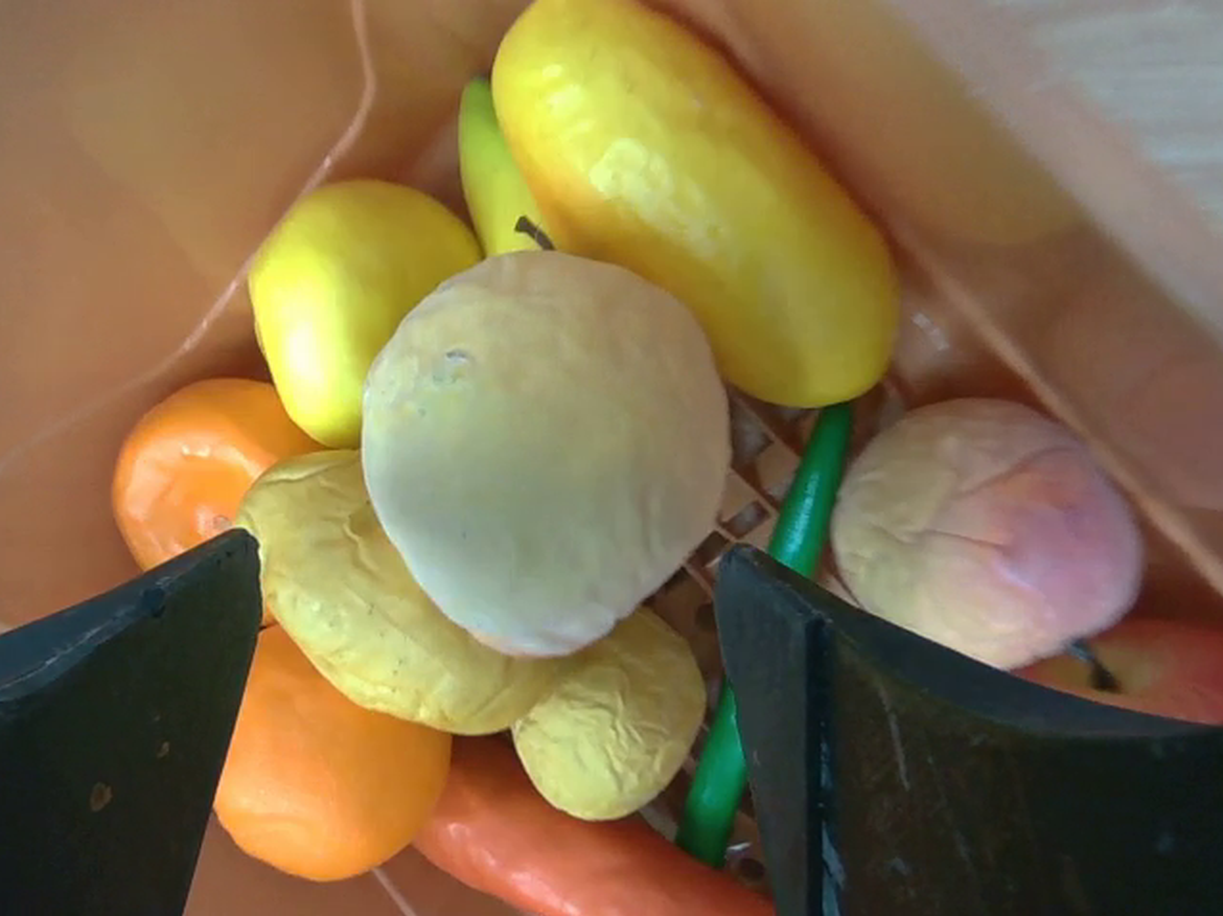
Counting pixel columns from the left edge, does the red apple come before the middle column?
no
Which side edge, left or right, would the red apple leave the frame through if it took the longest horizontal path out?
left
